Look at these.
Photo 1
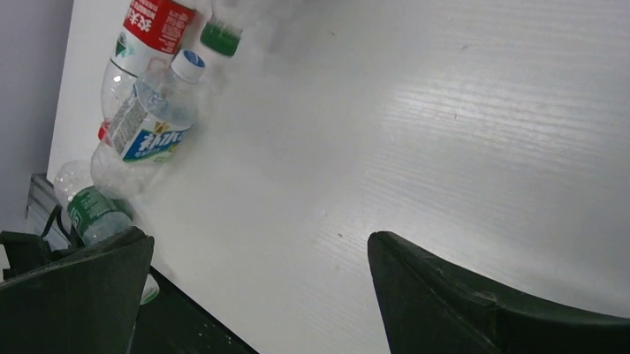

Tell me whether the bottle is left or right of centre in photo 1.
Left

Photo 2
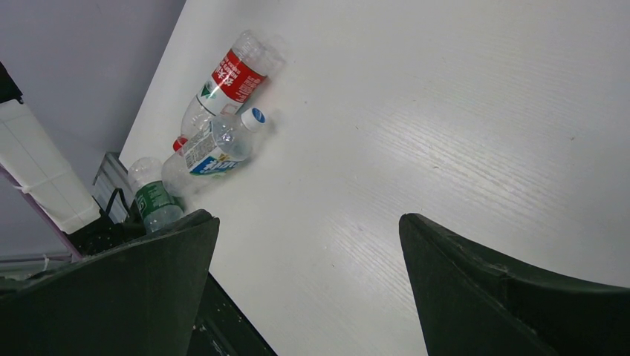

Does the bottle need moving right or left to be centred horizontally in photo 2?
Right

